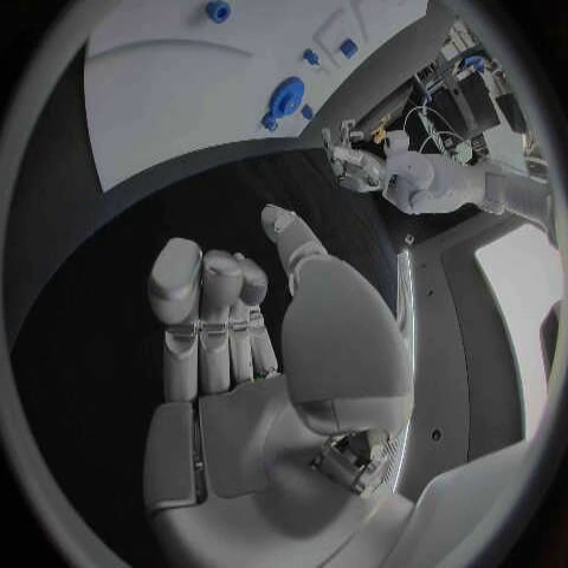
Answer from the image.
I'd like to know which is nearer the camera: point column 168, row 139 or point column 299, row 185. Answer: point column 168, row 139
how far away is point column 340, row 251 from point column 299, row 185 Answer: 0.506 m
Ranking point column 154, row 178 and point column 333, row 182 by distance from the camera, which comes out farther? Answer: point column 333, row 182
